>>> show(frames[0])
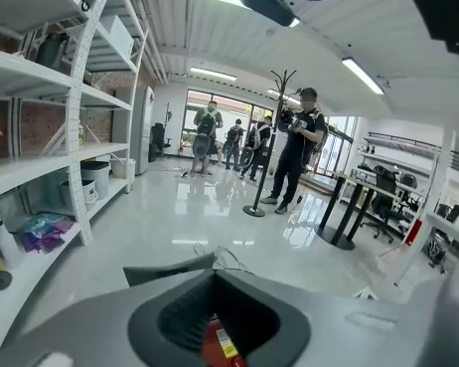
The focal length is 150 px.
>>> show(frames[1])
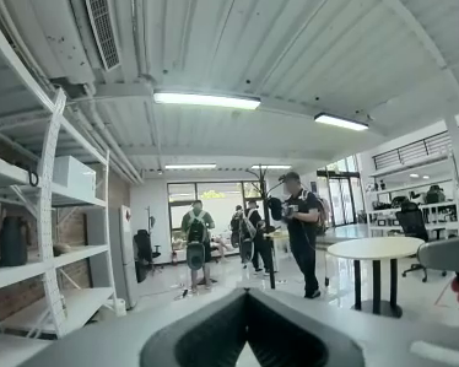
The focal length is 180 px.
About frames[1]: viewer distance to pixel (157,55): 1.69 metres
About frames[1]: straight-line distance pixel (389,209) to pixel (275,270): 2.66 metres
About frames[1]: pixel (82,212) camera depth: 2.21 metres
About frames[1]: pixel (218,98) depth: 1.93 metres
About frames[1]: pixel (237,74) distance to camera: 2.08 metres
